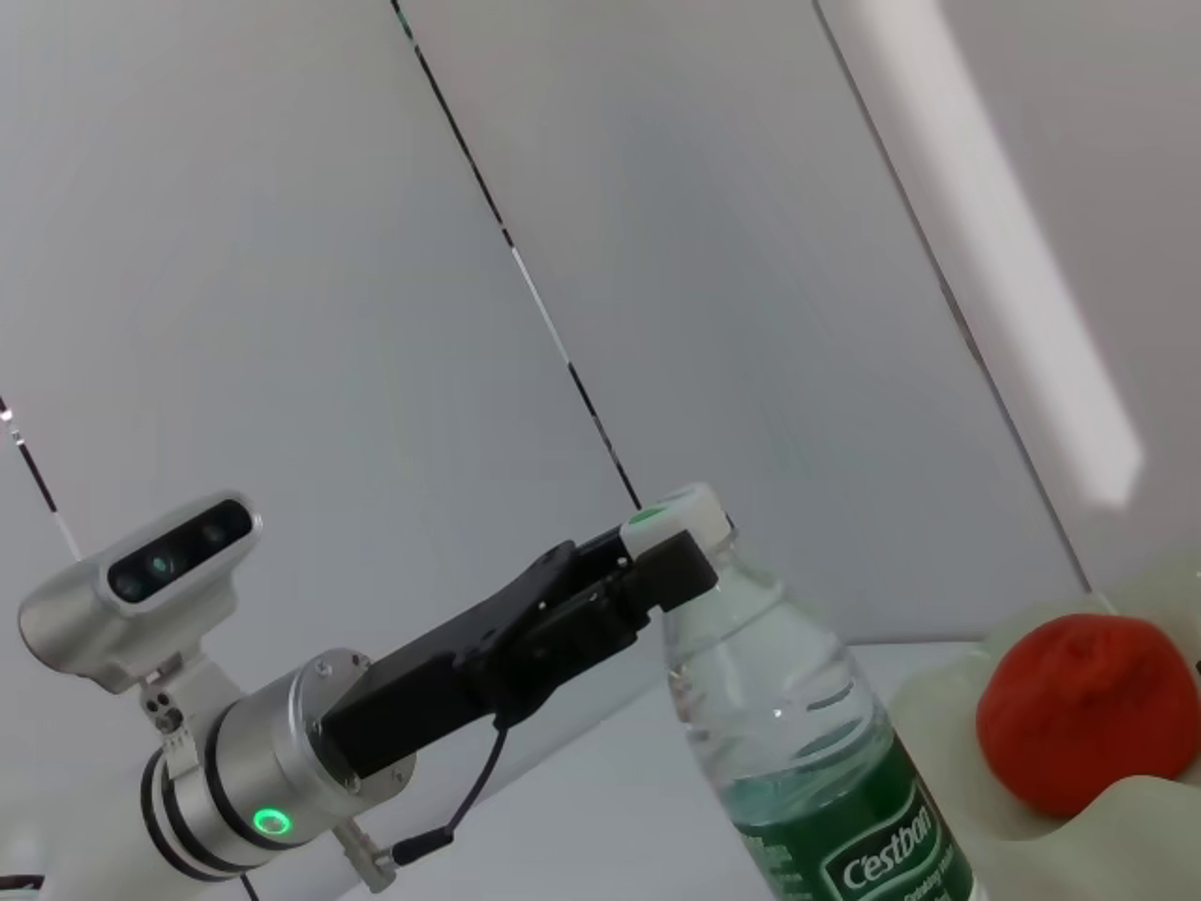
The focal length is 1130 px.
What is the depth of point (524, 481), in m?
0.969
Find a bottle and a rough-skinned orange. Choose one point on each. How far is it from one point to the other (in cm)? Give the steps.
Bottle: at (798, 753), depth ≈ 34.1 cm
Rough-skinned orange: at (1087, 710), depth ≈ 44.1 cm
Gap in the image plane ≈ 12.7 cm
Depth gap = 44.1 - 34.1 = 10.0 cm
Distance = sqrt(gap in the image plane^2 + depth gap^2) = sqrt(12.7^2 + 10.0^2) = 16.2 cm
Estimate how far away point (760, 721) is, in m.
0.347
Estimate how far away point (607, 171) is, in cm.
85.6
